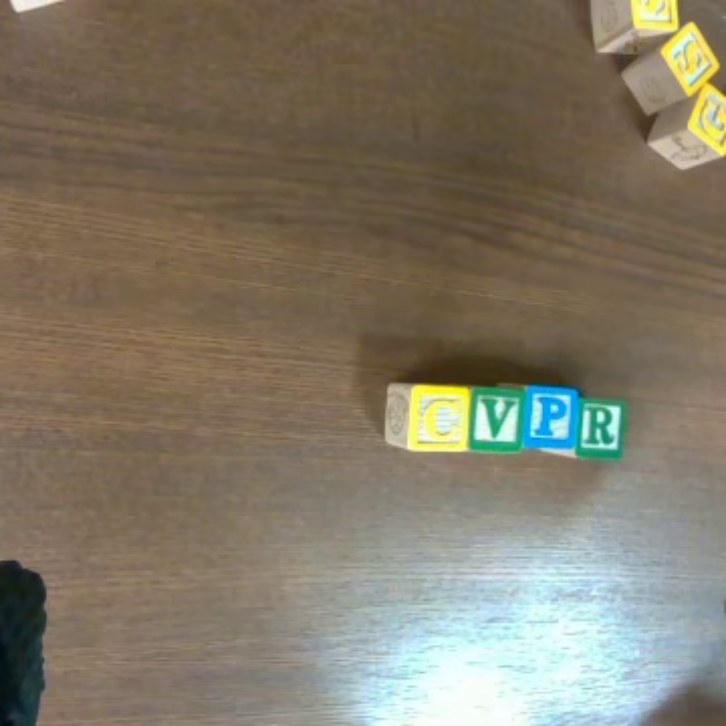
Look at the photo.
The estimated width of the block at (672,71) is 1.2 inches.
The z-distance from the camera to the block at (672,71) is 13.7 inches.
